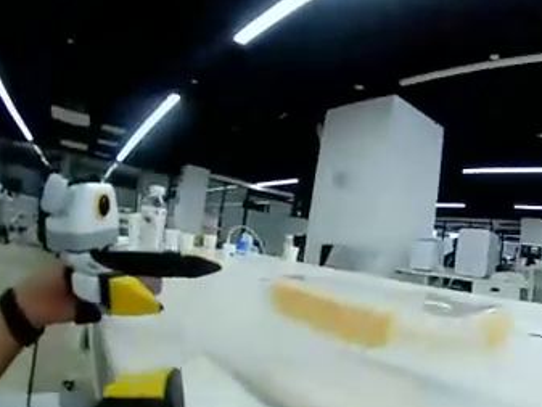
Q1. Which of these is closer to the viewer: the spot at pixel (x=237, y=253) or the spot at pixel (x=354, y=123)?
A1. spot at pixel (x=237, y=253)

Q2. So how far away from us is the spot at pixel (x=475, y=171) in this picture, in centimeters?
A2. 410

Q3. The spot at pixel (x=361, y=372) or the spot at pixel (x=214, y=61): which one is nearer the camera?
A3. spot at pixel (x=361, y=372)

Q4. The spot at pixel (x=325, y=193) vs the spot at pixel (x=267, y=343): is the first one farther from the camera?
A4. Yes

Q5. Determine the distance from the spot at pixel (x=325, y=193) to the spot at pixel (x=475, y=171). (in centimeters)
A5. 229

